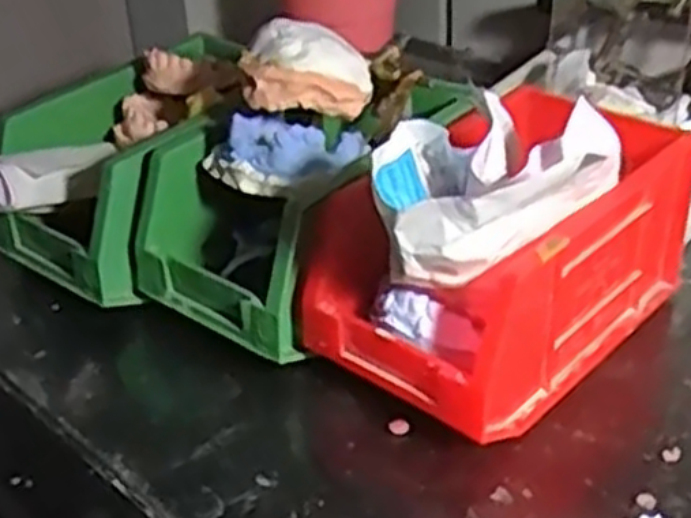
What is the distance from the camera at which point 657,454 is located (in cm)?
40.6

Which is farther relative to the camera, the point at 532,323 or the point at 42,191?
the point at 42,191

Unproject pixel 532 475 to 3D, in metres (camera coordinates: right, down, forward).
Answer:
(0.076, 0.088, 0.403)

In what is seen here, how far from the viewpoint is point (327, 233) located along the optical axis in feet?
1.406

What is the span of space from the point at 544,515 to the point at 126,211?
0.239 m

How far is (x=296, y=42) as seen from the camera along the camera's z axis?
447mm

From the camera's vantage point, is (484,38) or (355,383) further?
(484,38)

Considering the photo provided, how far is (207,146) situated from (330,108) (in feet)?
0.229

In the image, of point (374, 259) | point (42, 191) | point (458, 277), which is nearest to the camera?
point (458, 277)

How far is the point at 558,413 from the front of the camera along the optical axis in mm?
427

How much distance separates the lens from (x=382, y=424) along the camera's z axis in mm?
431

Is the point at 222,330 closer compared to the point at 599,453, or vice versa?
the point at 599,453

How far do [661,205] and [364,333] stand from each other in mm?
152

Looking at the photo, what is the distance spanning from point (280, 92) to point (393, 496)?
7.25 inches

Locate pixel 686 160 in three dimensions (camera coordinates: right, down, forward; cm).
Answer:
(15.4, -4.5, 45.0)

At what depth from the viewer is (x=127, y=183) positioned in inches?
18.41

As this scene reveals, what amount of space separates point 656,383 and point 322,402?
0.150 m

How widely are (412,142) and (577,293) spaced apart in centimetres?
10.3

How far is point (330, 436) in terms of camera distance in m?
0.425

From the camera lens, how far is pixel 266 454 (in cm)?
41.5

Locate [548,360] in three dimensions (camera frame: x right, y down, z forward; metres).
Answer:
(0.088, 0.044, 0.427)

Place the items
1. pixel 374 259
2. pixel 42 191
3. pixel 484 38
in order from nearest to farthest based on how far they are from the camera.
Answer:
pixel 374 259
pixel 42 191
pixel 484 38

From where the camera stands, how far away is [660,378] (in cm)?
44.6
